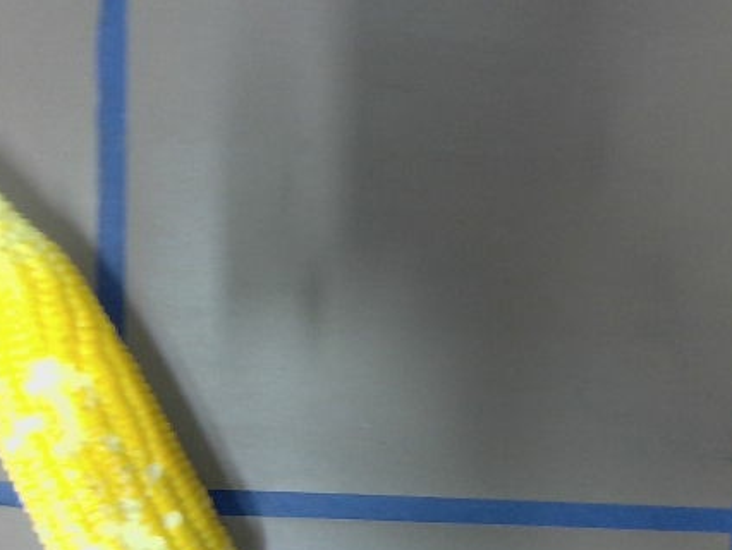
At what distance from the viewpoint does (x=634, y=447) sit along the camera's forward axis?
30.0cm

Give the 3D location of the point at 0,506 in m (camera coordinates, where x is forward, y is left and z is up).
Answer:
(0.294, 0.133, -0.084)

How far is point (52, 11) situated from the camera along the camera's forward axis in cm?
27.5

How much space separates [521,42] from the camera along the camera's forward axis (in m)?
0.282

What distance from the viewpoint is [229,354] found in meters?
0.291

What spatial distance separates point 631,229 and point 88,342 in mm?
193

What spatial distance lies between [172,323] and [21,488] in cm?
7.2

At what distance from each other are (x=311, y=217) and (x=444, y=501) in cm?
11.8

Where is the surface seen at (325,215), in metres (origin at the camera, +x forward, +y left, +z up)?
(0.286, 0.014, 0.021)

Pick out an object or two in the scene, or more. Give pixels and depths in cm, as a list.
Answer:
- corn (74, 454): 24.8 cm

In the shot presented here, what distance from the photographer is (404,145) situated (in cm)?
28.5

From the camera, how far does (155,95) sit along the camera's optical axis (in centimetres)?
28.0

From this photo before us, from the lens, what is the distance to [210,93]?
0.280m

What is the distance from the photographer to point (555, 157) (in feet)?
0.943

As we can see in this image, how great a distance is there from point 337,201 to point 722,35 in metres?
0.152
